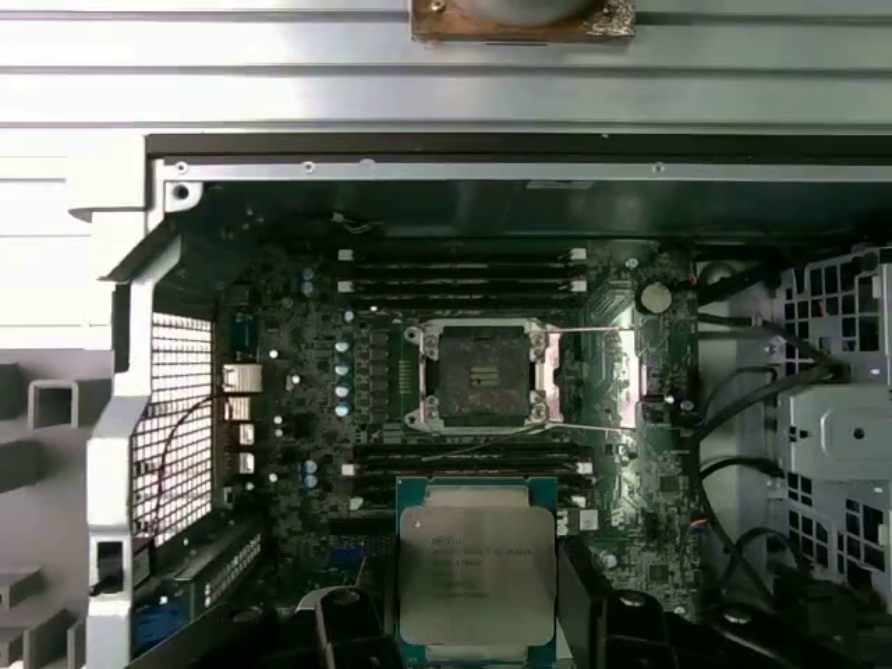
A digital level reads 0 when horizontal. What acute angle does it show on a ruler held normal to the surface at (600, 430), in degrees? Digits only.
88
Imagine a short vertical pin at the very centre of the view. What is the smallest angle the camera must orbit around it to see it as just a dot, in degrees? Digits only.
4
